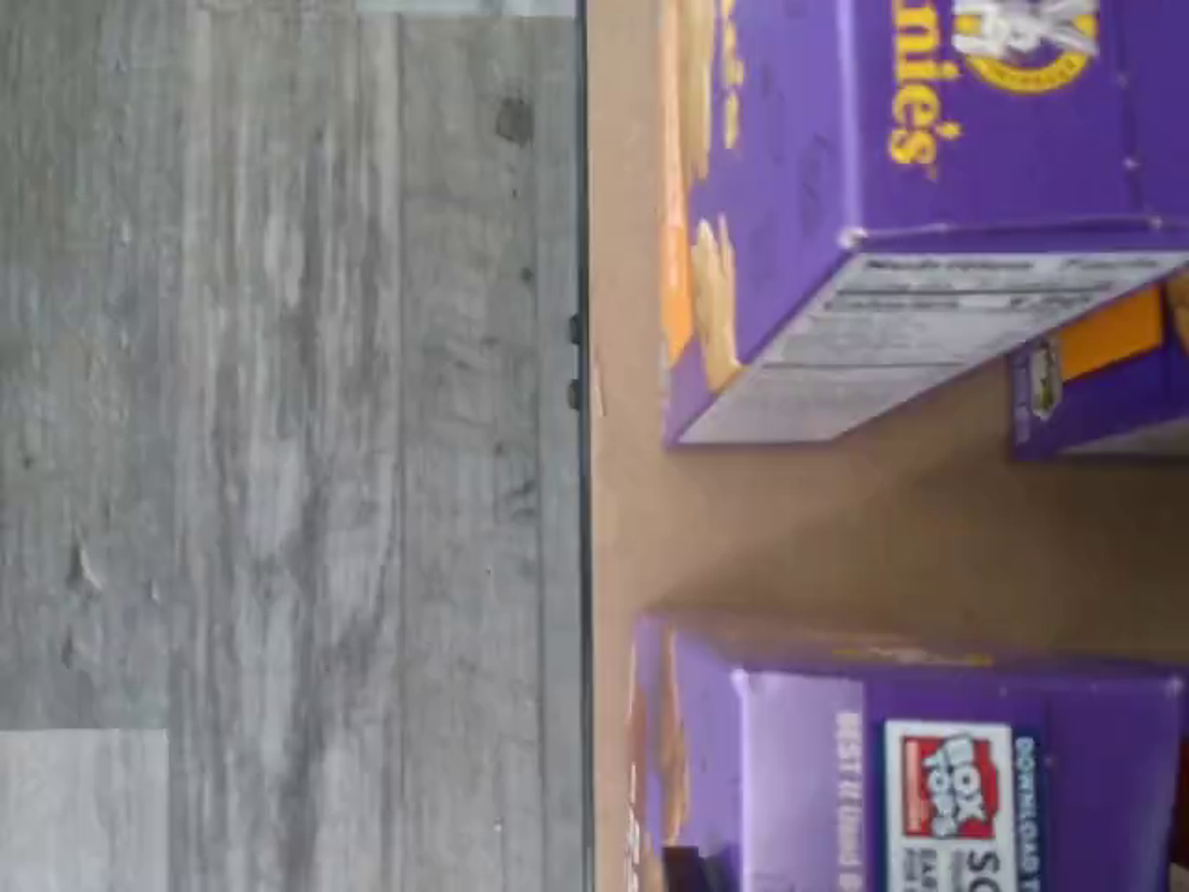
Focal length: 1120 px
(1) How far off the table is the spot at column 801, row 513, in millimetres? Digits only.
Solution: 0
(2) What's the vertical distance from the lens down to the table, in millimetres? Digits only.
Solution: 321
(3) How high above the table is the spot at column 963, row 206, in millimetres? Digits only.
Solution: 203
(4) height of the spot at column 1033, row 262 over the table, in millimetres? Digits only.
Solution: 194
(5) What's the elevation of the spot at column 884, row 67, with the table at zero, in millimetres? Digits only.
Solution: 202
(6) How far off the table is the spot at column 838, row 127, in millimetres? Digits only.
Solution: 199
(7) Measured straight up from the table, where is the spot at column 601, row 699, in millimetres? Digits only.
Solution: 0
